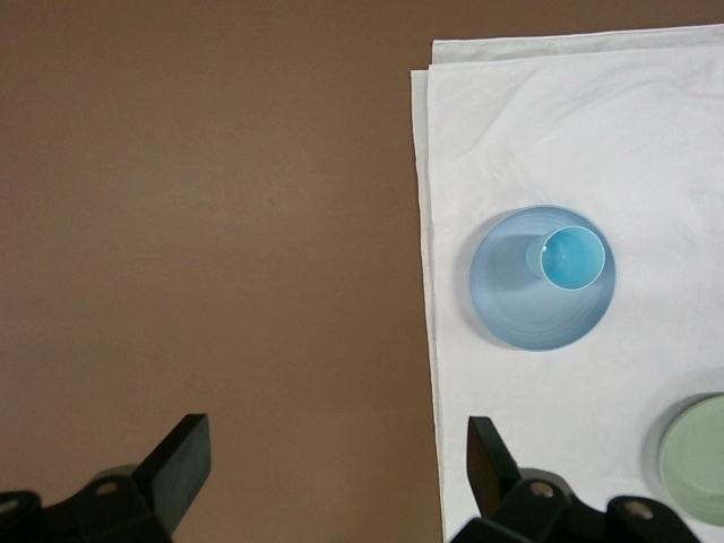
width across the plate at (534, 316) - 8 inches
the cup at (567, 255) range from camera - 23 inches
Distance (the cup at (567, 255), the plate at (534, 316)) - 4 inches
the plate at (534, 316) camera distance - 24 inches
